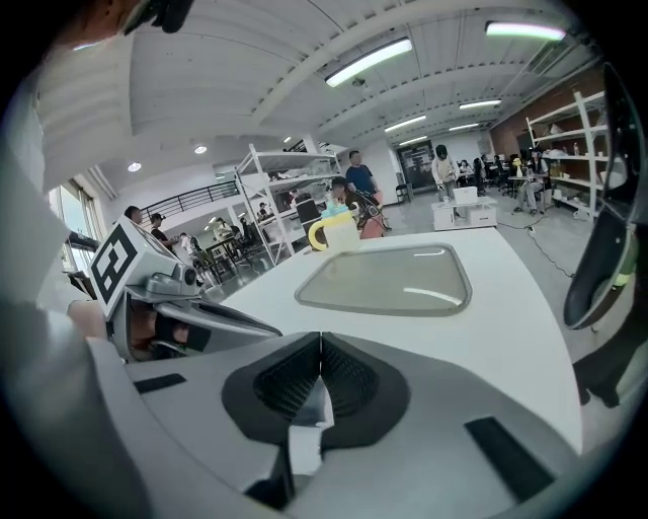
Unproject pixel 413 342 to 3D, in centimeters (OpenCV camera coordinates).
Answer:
(12.1, 11.5, 17.1)

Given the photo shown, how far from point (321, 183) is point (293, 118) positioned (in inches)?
67.91

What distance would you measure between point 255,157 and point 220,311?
2145 mm

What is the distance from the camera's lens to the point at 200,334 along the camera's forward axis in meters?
0.093

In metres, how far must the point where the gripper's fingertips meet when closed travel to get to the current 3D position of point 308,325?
0.187

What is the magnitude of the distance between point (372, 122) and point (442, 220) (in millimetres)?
3495

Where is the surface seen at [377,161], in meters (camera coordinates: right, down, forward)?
(1.889, -3.311, 4.716)

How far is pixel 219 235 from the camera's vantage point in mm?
3131

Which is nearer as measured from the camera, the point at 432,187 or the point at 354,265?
the point at 354,265

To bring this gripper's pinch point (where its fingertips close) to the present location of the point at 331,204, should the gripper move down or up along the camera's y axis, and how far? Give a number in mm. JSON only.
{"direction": "up", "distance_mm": 222}

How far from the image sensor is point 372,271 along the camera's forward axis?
37.4 centimetres

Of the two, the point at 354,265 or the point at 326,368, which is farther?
the point at 354,265

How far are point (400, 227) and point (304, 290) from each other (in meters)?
3.030

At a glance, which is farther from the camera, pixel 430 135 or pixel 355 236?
pixel 430 135

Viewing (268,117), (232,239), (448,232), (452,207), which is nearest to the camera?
(448,232)

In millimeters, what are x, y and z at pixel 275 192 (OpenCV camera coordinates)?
(-732, -986, 2206)

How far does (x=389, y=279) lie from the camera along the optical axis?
1.046 feet

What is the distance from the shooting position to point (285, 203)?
7.668 ft

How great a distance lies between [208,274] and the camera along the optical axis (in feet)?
9.147

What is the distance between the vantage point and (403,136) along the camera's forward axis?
13.925ft

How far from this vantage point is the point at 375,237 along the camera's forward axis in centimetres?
198.4

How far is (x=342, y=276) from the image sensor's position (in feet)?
1.323

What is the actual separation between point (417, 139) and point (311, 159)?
14.491ft

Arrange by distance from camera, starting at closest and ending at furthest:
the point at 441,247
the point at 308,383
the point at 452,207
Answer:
the point at 308,383 → the point at 441,247 → the point at 452,207

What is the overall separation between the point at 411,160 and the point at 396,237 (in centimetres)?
587.4

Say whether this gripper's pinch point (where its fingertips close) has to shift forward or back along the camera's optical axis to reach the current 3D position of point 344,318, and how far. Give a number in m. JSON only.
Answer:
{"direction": "forward", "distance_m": 0.154}

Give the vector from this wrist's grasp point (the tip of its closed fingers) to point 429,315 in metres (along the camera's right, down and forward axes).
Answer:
(0.169, 0.038, 0.090)
